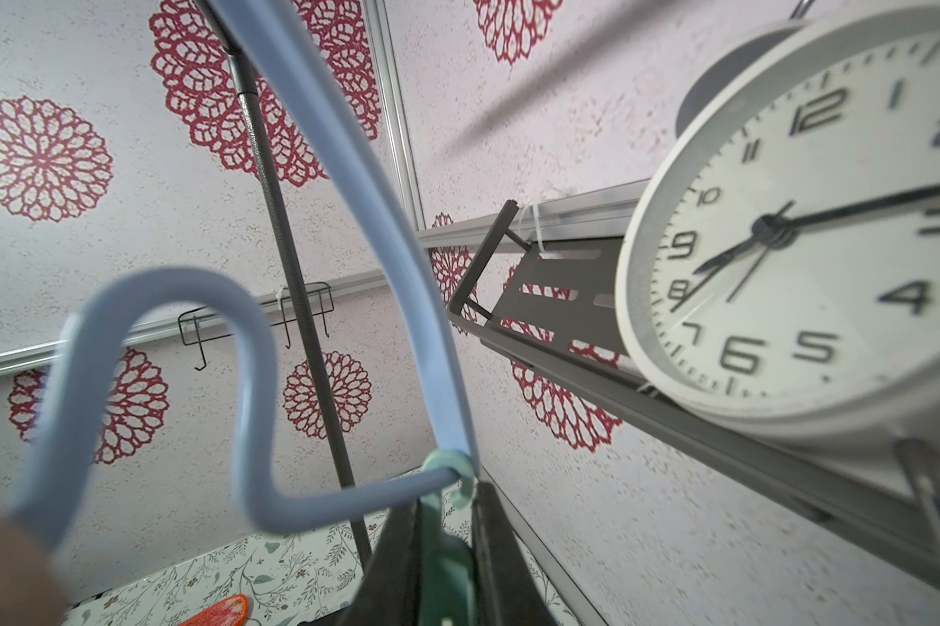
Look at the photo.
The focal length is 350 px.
- sideways and vertical correction to aim the gripper at the white clock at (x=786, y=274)? Use centimetres.
- right 8.7 cm, up 5.3 cm
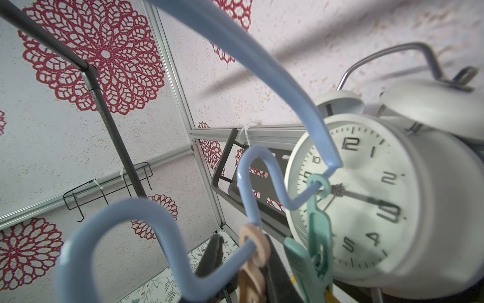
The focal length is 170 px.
- sideways and vertical correction to aim the gripper at the white clock? Use centimetres.
- right 8.2 cm, up 2.7 cm
